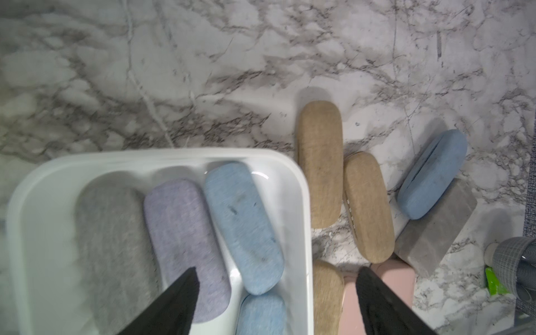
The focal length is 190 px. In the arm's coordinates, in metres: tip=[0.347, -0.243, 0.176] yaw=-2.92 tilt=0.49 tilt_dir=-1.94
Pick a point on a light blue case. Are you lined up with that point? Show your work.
Light blue case: at (233, 198)
Where the gripper would land: (242, 210)
Offset right in the picture ~ -0.009 m
Offset up in the picture ~ 0.013 m
Picture right, in the arm's axes = (cos(yaw), sin(yaw)) = (cos(-2.92), sin(-2.92)) = (-0.976, -0.220)
Picture up, in the arm's axes = (-sin(yaw), cos(yaw)) = (0.220, -0.976)
Move = offset right * picture right + offset up * picture up = -0.009 * (-0.976, -0.220) + 0.013 * (0.220, -0.976) = (0.012, -0.011) m
Goal = tip + move = (0.347, -0.243) + (0.012, -0.011) = (0.359, -0.254) m
Length of the move = sqrt(0.012**2 + (-0.011)**2) = 0.016 m
Lined up (within 0.02 m)? 0.016 < 0.02, so yes
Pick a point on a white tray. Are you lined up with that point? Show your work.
White tray: at (53, 308)
Where the gripper would land: (242, 210)
Offset right in the picture ~ -0.163 m
Offset up in the picture ~ -0.063 m
Picture right, in the arm's axes = (cos(yaw), sin(yaw)) = (cos(-2.92), sin(-2.92)) = (-0.976, -0.220)
Picture up, in the arm's axes = (-sin(yaw), cos(yaw)) = (0.220, -0.976)
Move = offset right * picture right + offset up * picture up = -0.163 * (-0.976, -0.220) + (-0.063) * (0.220, -0.976) = (0.145, 0.097) m
Goal = tip + move = (0.347, -0.243) + (0.145, 0.097) = (0.492, -0.146) m
Length of the move = sqrt(0.145**2 + 0.097**2) = 0.174 m
Lined up (within 0.02 m)? 0.174 >= 0.02, so no
